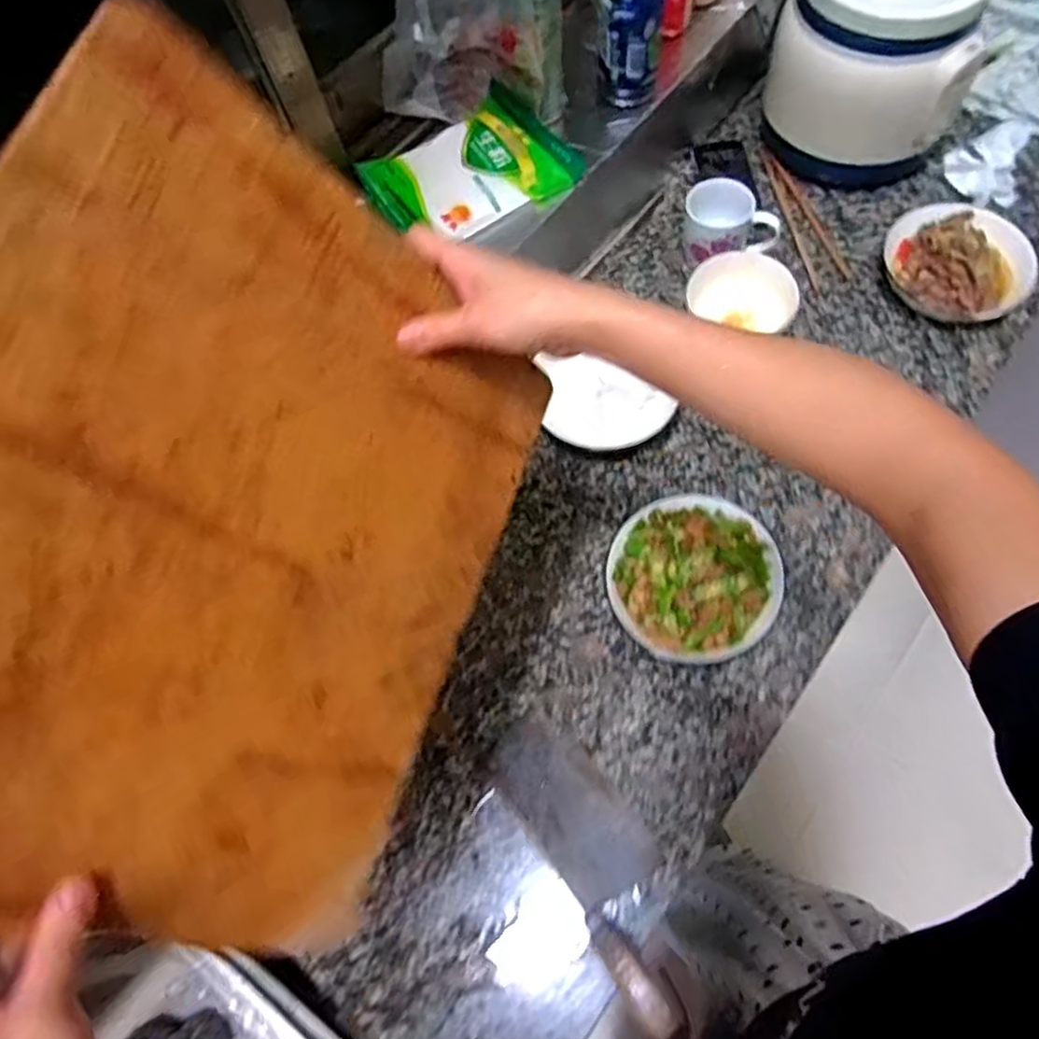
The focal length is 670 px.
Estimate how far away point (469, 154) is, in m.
0.70
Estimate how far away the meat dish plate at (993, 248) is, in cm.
80.3
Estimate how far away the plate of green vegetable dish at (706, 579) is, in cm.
66.8
